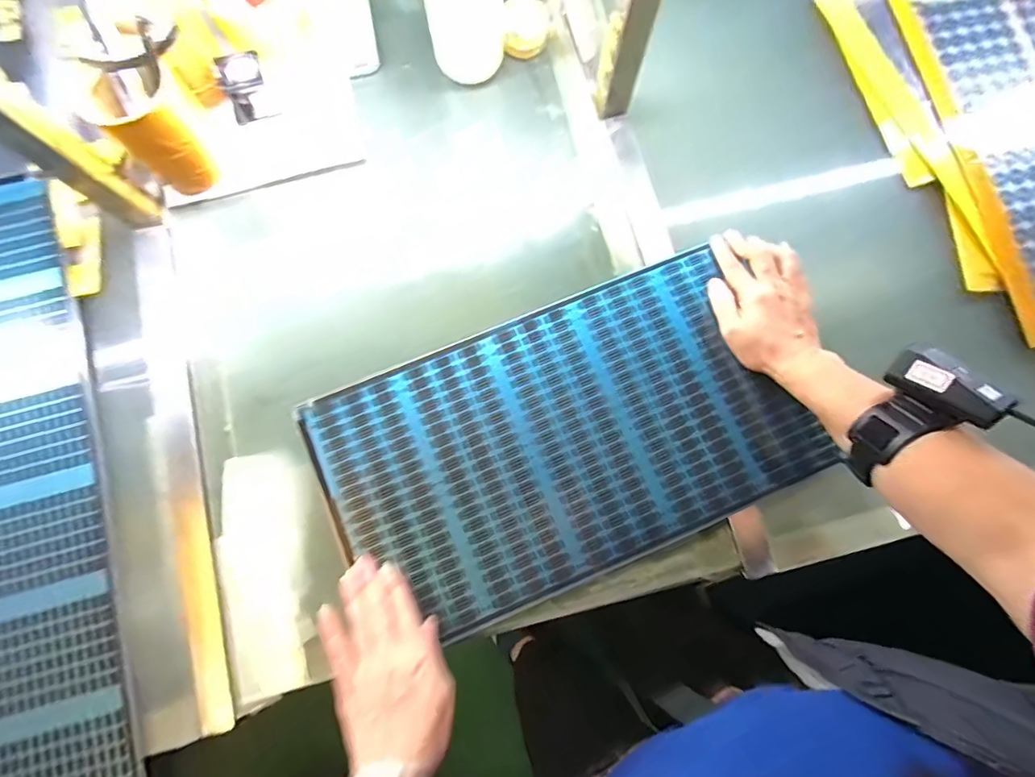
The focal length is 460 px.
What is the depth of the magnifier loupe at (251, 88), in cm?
48.3
